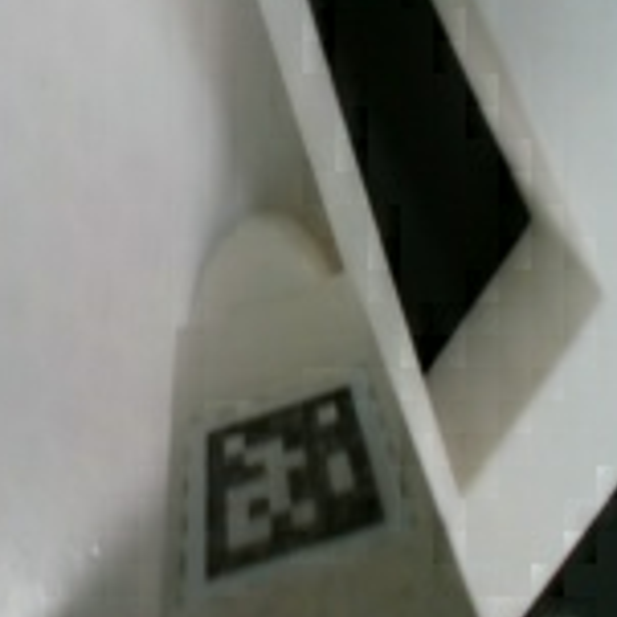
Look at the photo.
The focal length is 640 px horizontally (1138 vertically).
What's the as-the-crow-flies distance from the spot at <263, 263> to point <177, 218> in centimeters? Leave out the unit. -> 2.1
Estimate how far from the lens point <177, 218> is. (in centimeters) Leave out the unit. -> 13.0
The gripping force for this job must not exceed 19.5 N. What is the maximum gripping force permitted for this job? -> 19.5 N
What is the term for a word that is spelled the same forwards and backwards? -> A palindrome
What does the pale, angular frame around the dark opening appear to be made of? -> It appears to be made of smooth, rigid plastic.
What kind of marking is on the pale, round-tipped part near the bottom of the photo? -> A black-and-white square fiducial marker
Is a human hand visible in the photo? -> No, a human hand is not visible in the photo.
